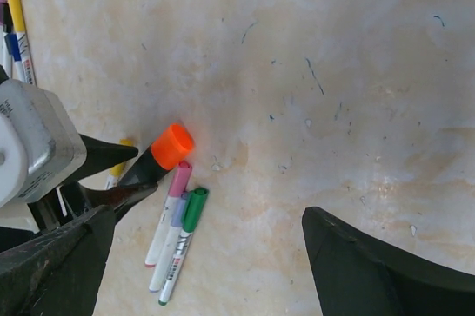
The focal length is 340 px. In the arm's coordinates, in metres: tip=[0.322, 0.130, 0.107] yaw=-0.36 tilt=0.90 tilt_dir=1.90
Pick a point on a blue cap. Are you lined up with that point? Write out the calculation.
Blue cap: at (177, 218)
Spot straight below the gripper: (301, 170)
Gap right in the image ≈ -0.104 m
Gap up in the image ≈ -0.057 m
Image right, in the arm's axes = (cos(yaw), sin(yaw)) = (cos(-0.36), sin(-0.36)) = (0.936, -0.352)
Image up, in the arm's axes = (-sin(yaw), cos(yaw)) = (0.352, 0.936)
Move = gap right × image right + gap up × image up = -0.104 × (0.936, -0.352) + (-0.057) × (0.352, 0.936) = (-0.117, -0.017) m
Goal = tip + move = (0.322, 0.130) + (-0.117, -0.017) = (0.205, 0.113) m
Length of the move = √((-0.117)² + (-0.017)²) = 0.118 m
Lined up (within 0.02 m)? 0.118 ≥ 0.02, so no
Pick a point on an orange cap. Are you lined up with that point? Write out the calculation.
Orange cap: at (175, 144)
Spot straight below the gripper: (301, 170)
Gap right in the image ≈ -0.097 m
Gap up in the image ≈ 0.008 m
Image right, in the arm's axes = (cos(yaw), sin(yaw)) = (cos(-0.36), sin(-0.36)) = (0.936, -0.352)
Image up, in the arm's axes = (-sin(yaw), cos(yaw)) = (0.352, 0.936)
Move = gap right × image right + gap up × image up = -0.097 × (0.936, -0.352) + 0.008 × (0.352, 0.936) = (-0.088, 0.042) m
Goal = tip + move = (0.322, 0.130) + (-0.088, 0.042) = (0.234, 0.172) m
Length of the move = √((-0.088)² + 0.042²) = 0.098 m
Lined up (within 0.02 m)? 0.098 ≥ 0.02, so no
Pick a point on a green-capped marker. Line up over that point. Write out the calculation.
Green-capped marker: at (197, 196)
Spot straight below the gripper: (301, 170)
Gap right in the image ≈ -0.081 m
Gap up in the image ≈ -0.033 m
Image right, in the arm's axes = (cos(yaw), sin(yaw)) = (cos(-0.36), sin(-0.36)) = (0.936, -0.352)
Image up, in the arm's axes = (-sin(yaw), cos(yaw)) = (0.352, 0.936)
Move = gap right × image right + gap up × image up = -0.081 × (0.936, -0.352) + (-0.033) × (0.352, 0.936) = (-0.087, -0.002) m
Goal = tip + move = (0.322, 0.130) + (-0.087, -0.002) = (0.235, 0.128) m
Length of the move = √((-0.087)² + (-0.002)²) = 0.087 m
Lined up before moving (within 0.02 m)? 0.087 ≥ 0.02, so no
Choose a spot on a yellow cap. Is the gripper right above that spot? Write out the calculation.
Yellow cap: at (14, 3)
Spot straight below the gripper: (301, 170)
Gap right in the image ≈ -0.355 m
Gap up in the image ≈ 0.144 m
Image right, in the arm's axes = (cos(yaw), sin(yaw)) = (cos(-0.36), sin(-0.36)) = (0.936, -0.352)
Image up, in the arm's axes = (-sin(yaw), cos(yaw)) = (0.352, 0.936)
Move = gap right × image right + gap up × image up = -0.355 × (0.936, -0.352) + 0.144 × (0.352, 0.936) = (-0.282, 0.260) m
Goal = tip + move = (0.322, 0.130) + (-0.282, 0.260) = (0.040, 0.390) m
Length of the move = √((-0.282)² + 0.260²) = 0.384 m
Lined up (within 0.02 m)? 0.384 ≥ 0.02, so no
